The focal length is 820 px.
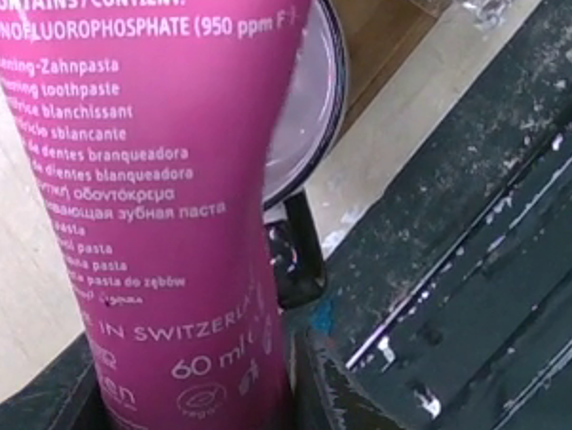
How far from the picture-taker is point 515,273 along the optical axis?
0.344 meters

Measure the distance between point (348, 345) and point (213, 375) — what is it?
268 mm

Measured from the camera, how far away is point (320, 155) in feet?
0.756

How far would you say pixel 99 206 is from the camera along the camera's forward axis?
8.4cm

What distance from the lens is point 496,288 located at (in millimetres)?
346

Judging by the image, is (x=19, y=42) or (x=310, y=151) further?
(x=310, y=151)

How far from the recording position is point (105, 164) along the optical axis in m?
0.081

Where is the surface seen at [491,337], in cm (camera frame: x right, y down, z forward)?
(8.6, 5.1, 34.9)

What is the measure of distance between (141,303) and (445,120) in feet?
0.895

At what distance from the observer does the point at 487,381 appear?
0.352 meters

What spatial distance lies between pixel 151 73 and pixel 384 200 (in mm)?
282

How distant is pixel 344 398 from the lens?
10.4 centimetres

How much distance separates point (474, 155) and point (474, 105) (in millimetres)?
21

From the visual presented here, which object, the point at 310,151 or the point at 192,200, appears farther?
the point at 310,151

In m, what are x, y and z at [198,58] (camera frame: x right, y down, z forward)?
(-0.008, -0.015, 0.076)

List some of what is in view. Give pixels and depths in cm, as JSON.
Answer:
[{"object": "pink toothpaste tube", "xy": [160, 124], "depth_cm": 7.9}]

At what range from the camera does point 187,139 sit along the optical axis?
80mm

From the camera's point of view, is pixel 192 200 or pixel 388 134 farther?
pixel 388 134
